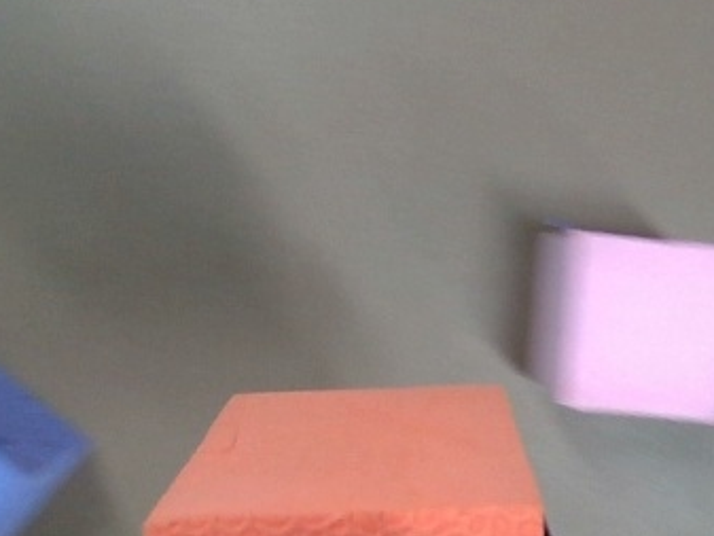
Of the two, the spot at x=522, y=486 and the spot at x=710, y=162, the one nearest the camera is the spot at x=522, y=486.
The depth of the spot at x=333, y=234 is 13.8 inches.
Measured from the camera, the farther of the spot at x=363, y=54 and the spot at x=486, y=422 is the spot at x=363, y=54.
